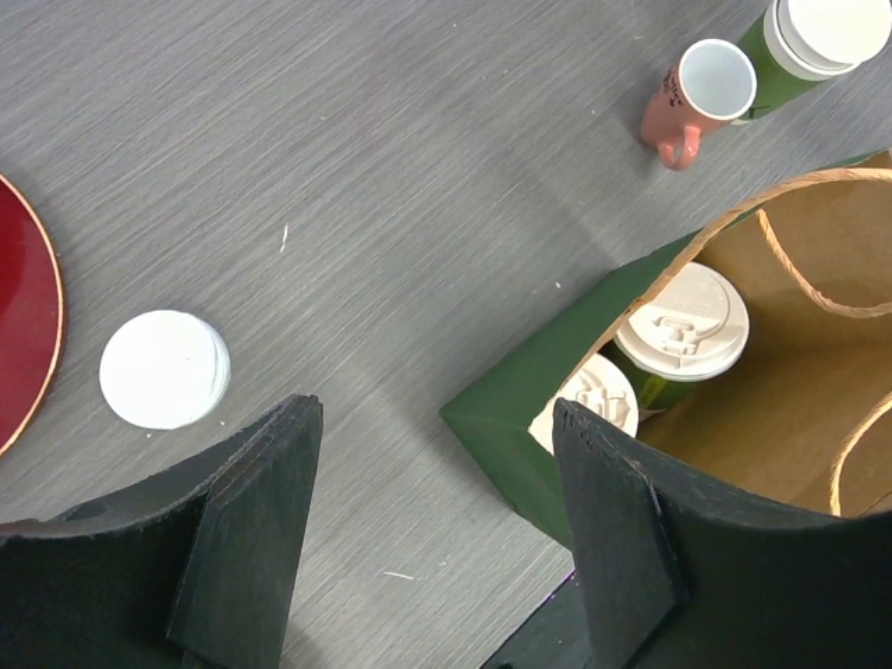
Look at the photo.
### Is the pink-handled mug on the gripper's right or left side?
right

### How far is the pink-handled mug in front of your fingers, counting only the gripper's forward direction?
14.3 inches

